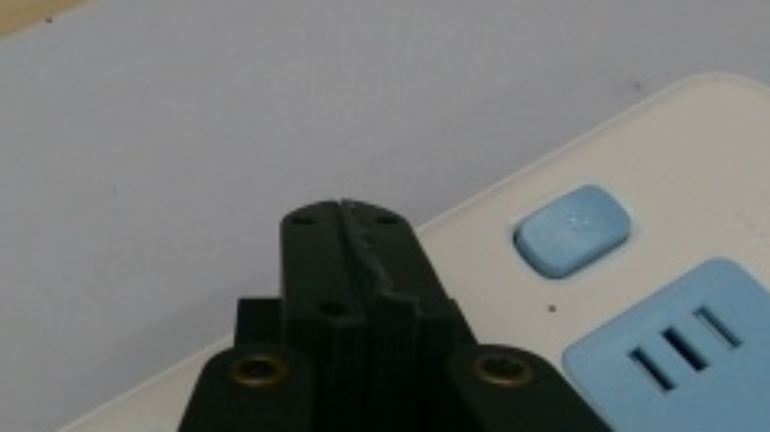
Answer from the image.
Someone sees this photo reflected in a mirror. Which half, left or right, should they look at to find the power strip?
Answer: left
After rotating this photo by 180 degrees, is the small blue button seen at column 573, row 232 to the left or right of the power strip?
Answer: right
